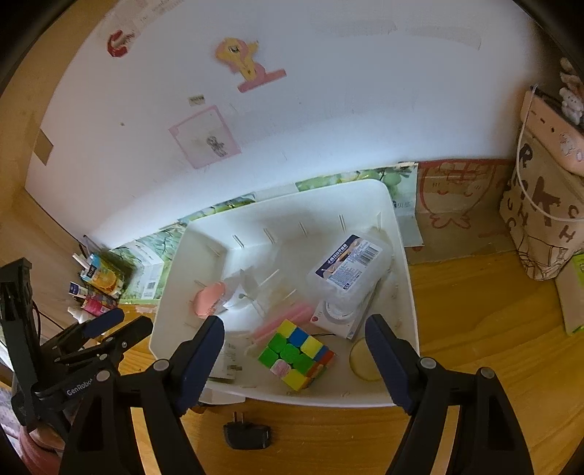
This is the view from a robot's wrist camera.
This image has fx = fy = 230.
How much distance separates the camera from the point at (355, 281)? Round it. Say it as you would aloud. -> twenty-two centimetres
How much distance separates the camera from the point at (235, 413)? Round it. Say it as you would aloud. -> twenty-four centimetres
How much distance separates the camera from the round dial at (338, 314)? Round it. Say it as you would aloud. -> twenty-five centimetres
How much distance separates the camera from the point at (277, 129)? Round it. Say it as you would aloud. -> twenty-two centimetres
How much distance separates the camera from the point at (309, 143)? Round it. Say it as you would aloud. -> twenty-three centimetres
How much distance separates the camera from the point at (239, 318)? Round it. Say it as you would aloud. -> thirty-two centimetres
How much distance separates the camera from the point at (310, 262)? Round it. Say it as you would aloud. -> thirty-three centimetres
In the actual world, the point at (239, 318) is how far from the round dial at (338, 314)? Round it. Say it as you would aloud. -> fifteen centimetres
